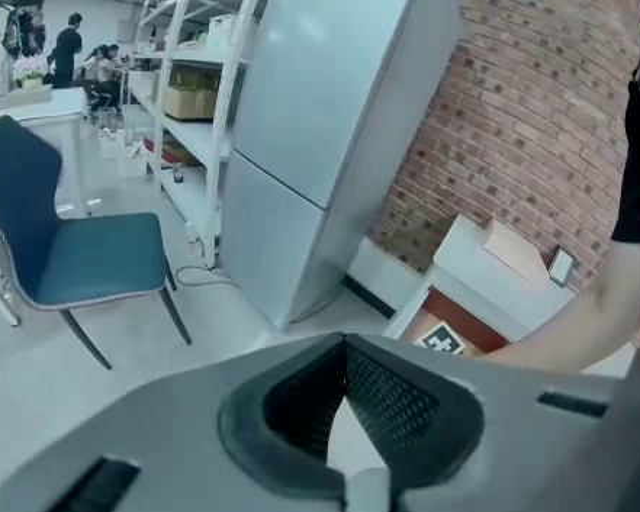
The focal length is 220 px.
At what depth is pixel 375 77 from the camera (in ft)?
1.277

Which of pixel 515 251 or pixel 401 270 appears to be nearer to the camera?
pixel 515 251

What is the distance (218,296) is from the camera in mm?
1057

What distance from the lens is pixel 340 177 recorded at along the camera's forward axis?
567mm

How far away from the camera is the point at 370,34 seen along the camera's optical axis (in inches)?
13.52

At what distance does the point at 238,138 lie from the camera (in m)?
0.731

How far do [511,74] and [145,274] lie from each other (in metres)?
1.498

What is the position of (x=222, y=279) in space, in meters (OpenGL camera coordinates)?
(-0.519, -0.130, -1.142)

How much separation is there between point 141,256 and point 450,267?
861 mm

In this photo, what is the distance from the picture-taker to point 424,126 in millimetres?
838

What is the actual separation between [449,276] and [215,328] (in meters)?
0.942

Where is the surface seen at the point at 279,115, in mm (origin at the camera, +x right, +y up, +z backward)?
(-130, 422, -581)

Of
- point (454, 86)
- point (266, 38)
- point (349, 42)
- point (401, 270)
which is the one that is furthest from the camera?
point (401, 270)

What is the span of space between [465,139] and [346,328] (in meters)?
1.094

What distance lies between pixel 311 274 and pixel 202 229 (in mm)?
660

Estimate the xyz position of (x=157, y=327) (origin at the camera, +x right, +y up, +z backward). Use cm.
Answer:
(-69.7, -31.9, -83.2)

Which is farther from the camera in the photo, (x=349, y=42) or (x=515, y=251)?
(x=515, y=251)

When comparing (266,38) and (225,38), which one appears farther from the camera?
(225,38)

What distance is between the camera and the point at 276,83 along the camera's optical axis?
0.546m

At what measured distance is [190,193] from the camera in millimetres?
1278

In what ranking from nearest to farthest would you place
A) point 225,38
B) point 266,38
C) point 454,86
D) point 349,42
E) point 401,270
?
point 349,42 → point 266,38 → point 225,38 → point 454,86 → point 401,270

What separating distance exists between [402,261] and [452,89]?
89.6cm

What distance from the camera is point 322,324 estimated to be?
3.723 ft
